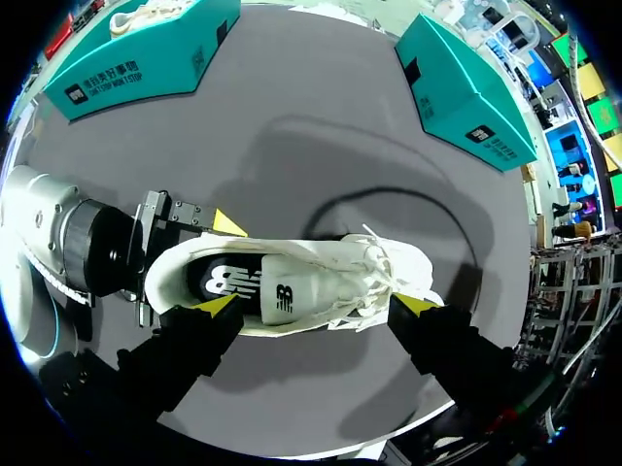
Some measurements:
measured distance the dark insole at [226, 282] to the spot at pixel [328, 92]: 302 mm
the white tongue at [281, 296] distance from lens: 135 mm
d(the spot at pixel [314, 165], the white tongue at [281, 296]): 176 mm
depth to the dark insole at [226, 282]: 172 mm
